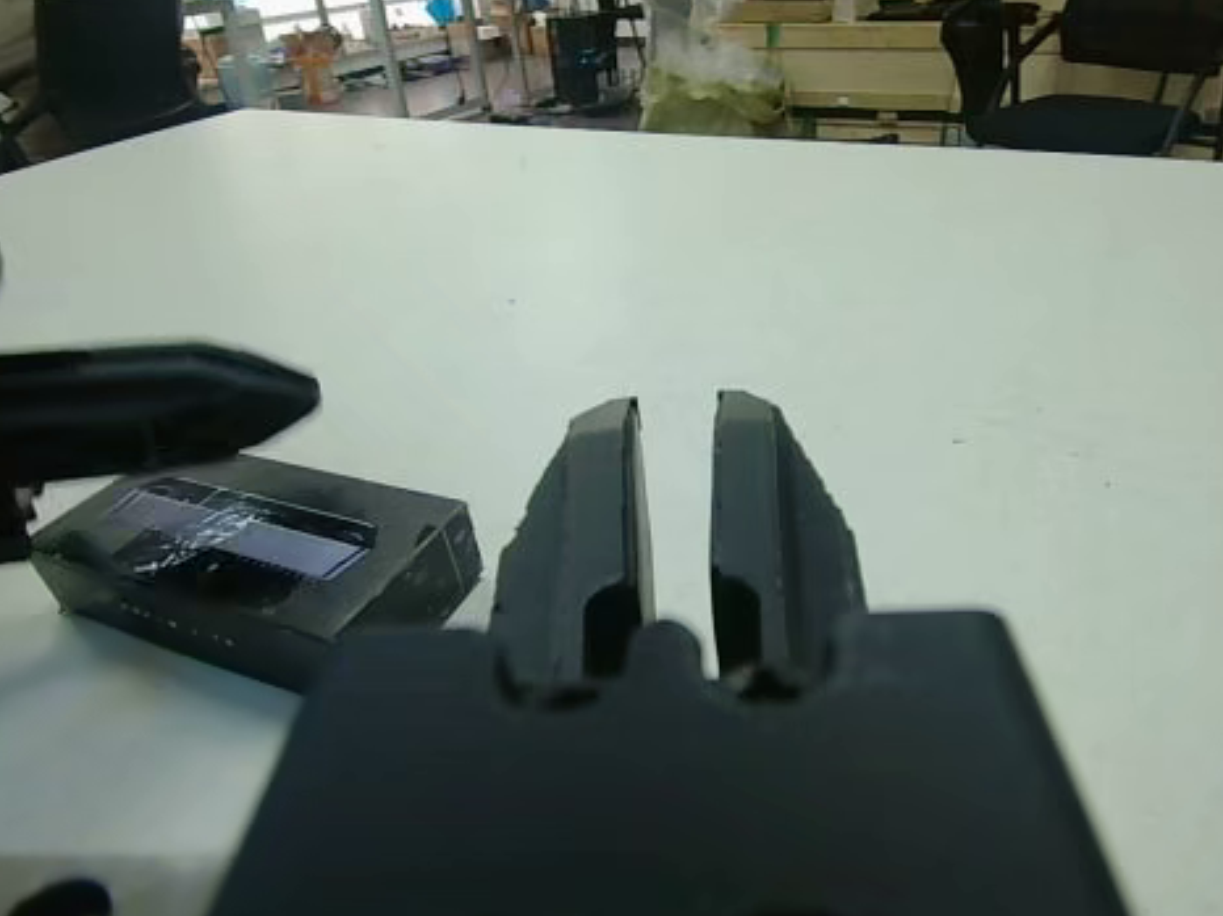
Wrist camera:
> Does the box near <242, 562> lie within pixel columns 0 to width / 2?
Yes
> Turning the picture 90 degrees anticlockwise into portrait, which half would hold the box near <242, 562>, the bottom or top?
Bottom
